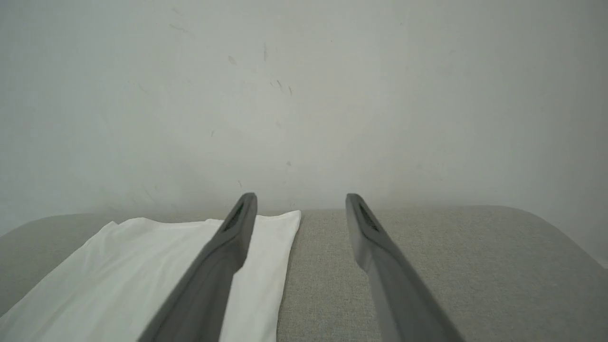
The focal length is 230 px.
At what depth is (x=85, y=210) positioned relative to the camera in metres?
0.688

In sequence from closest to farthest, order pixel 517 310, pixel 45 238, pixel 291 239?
pixel 517 310
pixel 291 239
pixel 45 238

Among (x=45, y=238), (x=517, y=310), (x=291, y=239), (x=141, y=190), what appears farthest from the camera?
(x=141, y=190)

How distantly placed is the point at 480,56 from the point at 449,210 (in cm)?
25.8

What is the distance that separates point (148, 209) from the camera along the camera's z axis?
2.114ft

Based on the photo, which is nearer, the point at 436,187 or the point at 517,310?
the point at 517,310

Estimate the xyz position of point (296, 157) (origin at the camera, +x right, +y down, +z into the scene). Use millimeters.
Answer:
(-12, -27, 505)

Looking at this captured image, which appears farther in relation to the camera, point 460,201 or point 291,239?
point 460,201

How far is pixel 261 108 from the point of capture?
1.508ft

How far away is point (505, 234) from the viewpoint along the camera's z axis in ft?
1.076

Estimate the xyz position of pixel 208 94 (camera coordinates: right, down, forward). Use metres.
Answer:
(-0.184, -0.149, 0.458)

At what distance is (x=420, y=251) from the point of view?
12.22 inches

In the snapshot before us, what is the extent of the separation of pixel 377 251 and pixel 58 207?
1006mm

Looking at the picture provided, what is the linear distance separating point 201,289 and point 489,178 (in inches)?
22.88

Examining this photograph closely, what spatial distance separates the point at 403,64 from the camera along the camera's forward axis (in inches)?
15.39

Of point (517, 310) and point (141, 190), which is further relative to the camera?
point (141, 190)

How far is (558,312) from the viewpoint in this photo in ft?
0.724

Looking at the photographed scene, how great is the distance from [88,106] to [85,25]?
0.553 ft

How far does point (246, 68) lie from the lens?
42.5 centimetres

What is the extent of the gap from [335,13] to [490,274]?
0.420 meters

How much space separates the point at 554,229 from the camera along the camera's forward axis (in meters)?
0.339

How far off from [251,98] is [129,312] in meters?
0.372

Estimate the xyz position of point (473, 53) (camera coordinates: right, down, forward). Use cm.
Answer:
(27.8, -19.0, 36.9)
